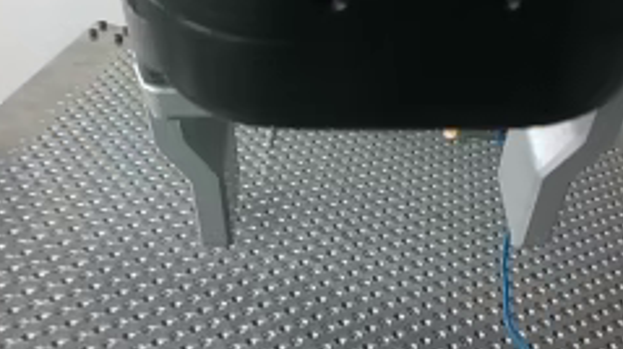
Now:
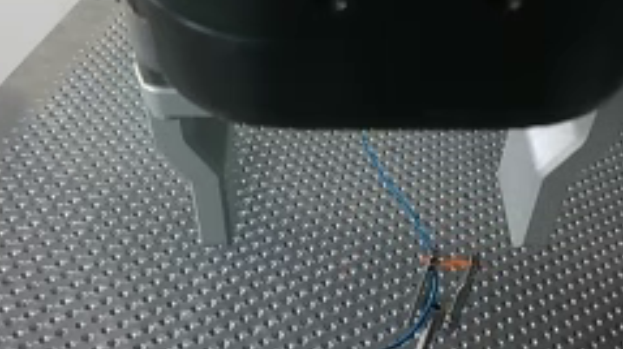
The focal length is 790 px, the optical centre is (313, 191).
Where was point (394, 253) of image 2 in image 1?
out of view
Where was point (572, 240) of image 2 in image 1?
out of view
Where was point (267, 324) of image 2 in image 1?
out of view
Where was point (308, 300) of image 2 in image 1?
out of view
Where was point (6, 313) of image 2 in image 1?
out of view
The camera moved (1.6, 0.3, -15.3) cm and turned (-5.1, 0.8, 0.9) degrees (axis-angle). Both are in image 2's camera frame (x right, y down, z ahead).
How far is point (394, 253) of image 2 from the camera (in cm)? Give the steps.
Match in image 1: out of view, so can't triangulate
Depth by eye: about 72.9 cm
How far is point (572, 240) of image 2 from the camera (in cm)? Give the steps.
Match in image 1: out of view, so can't triangulate
Depth by eye: about 78.3 cm
